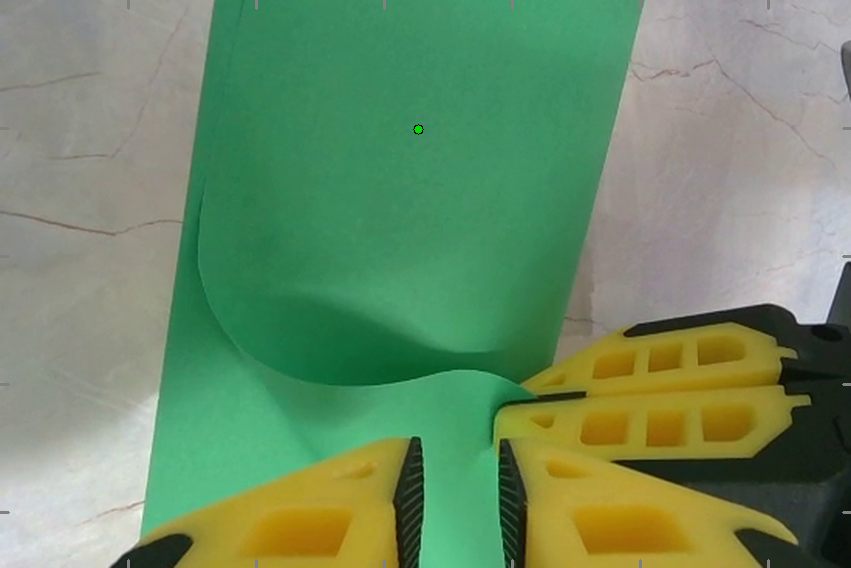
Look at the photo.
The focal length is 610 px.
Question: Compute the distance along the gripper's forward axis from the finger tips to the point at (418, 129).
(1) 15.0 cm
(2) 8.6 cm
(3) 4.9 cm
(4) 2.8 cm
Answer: (3) 4.9 cm

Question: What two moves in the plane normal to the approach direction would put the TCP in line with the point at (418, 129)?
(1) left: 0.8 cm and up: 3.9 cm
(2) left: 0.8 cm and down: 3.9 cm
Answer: (1) left: 0.8 cm and up: 3.9 cm

